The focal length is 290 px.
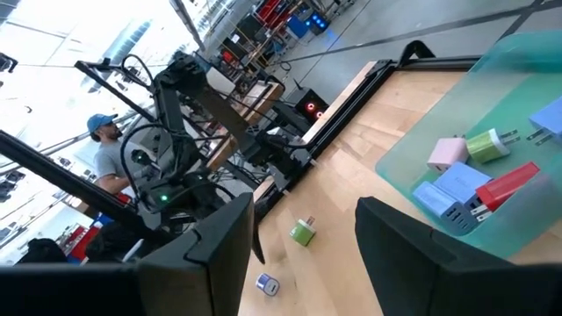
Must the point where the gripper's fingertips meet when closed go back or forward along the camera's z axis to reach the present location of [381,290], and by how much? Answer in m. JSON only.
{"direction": "back", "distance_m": 0.025}

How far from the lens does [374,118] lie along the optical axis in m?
0.644

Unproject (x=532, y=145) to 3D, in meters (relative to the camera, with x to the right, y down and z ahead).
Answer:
(0.292, -0.012, 0.326)

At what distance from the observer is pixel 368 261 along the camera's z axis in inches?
3.64

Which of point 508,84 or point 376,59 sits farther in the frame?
point 376,59

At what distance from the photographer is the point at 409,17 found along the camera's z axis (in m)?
3.080

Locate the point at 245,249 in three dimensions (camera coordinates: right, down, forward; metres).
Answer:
(-0.011, 0.030, 0.090)

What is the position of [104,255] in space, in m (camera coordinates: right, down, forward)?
(-1.585, 0.908, 2.556)

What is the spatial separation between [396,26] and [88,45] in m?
4.093

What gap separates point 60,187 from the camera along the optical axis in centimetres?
65.4

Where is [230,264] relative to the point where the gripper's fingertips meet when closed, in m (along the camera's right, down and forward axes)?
(-0.023, 0.010, -0.035)

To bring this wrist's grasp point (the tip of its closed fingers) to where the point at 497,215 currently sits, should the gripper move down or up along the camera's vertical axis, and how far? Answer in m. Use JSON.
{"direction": "down", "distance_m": 0.035}

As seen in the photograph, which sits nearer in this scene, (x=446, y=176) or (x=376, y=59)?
(x=446, y=176)

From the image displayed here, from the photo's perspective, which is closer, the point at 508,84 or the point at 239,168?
the point at 508,84

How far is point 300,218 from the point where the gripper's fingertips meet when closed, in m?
0.525

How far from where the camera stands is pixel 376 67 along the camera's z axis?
0.759m

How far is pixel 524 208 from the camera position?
25.4cm

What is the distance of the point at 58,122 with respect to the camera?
4.164 metres

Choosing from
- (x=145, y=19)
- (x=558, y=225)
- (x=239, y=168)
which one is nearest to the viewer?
(x=558, y=225)

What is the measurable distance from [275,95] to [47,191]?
4.319 meters

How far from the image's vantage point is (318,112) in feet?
8.520

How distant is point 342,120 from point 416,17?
2885 millimetres

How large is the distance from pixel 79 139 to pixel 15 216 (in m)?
1.430

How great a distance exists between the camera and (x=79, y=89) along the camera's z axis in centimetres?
421.4

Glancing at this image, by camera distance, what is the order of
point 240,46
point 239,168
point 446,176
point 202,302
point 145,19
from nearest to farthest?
point 202,302
point 446,176
point 239,168
point 145,19
point 240,46

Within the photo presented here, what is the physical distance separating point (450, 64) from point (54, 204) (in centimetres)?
545.4

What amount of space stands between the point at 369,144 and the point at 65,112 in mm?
4980
